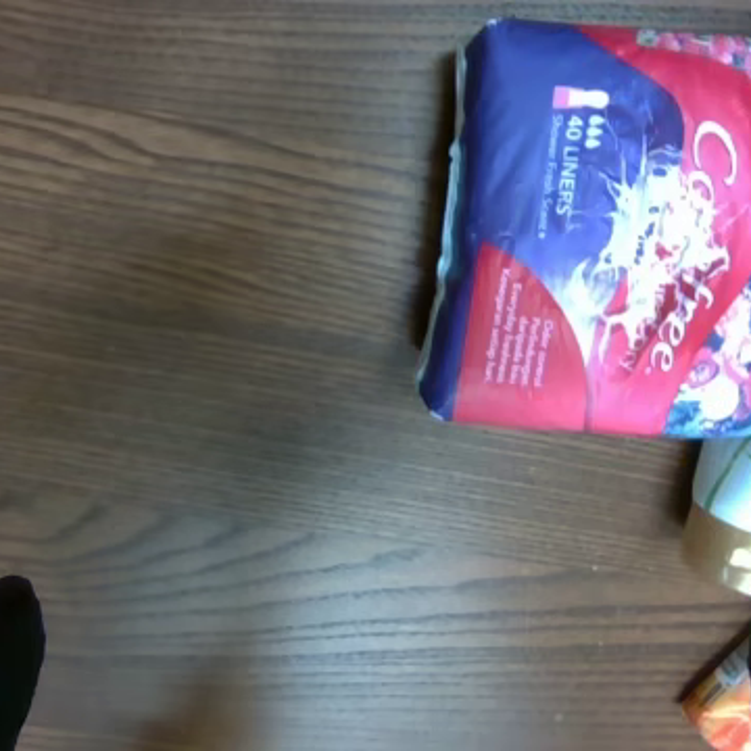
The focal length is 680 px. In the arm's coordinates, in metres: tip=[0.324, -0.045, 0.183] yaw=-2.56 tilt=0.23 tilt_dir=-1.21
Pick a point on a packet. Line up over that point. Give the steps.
Packet: pixel (647, 144)
Where the gripper would land: (358, 350)
Gap right in the image ~ 0.088 m
Gap up in the image ~ 0.077 m
Image right, in the arm's axes = (cos(yaw), sin(yaw)) = (cos(-2.56), sin(-2.56)) = (-0.836, -0.549)
Image up, in the arm's axes = (-sin(yaw), cos(yaw)) = (0.549, -0.836)
Move = gap right * image right + gap up * image up = 0.088 * (-0.836, -0.549) + 0.077 * (0.549, -0.836) = (-0.031, -0.113) m
New position = tip + move = (0.324, -0.045) + (-0.031, -0.113) = (0.293, -0.158) m
Length of the move = sqrt((-0.031)**2 + (-0.113)**2) = 0.117 m
Already lined up (within 0.02 m)? 0.117 >= 0.02, so no
